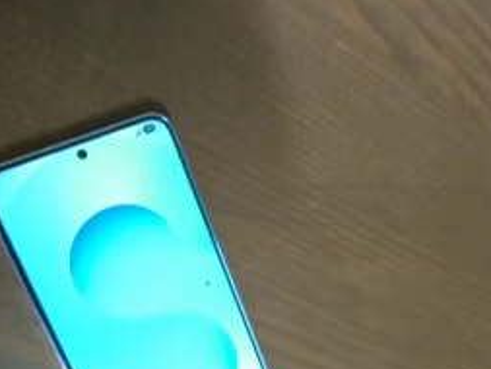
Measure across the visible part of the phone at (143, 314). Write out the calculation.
True size ~ 6.9 cm
Edge pixels: (57, 351), (230, 277)
Size in the image = sqrt((230 - 57)**2 + (351 - 277)**2) = 188 px
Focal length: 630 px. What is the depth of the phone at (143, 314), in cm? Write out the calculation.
Distance from the camera = focal length * true size / size in the image = 630 * 6.9 / 188 = 23.1 cm
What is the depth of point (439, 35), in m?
0.32
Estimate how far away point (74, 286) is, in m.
0.22
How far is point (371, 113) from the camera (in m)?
0.30
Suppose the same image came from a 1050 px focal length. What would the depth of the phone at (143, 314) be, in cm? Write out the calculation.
Distance from the camera = focal length * true size / size in the image = 1050 * 6.9 / 188 = 38.5 cm
